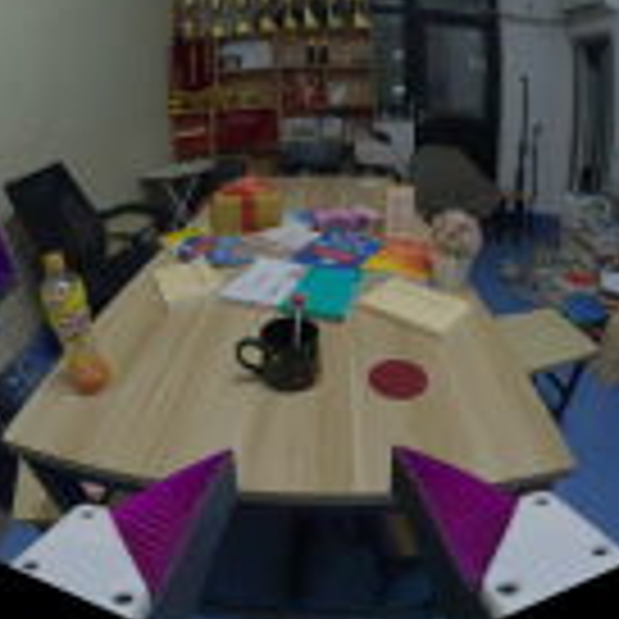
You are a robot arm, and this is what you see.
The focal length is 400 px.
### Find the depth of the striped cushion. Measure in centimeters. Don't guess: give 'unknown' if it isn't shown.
unknown

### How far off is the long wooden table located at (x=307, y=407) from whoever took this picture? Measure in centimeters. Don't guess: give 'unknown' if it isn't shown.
55.3 centimetres

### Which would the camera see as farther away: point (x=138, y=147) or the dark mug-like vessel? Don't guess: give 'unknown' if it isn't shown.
point (x=138, y=147)

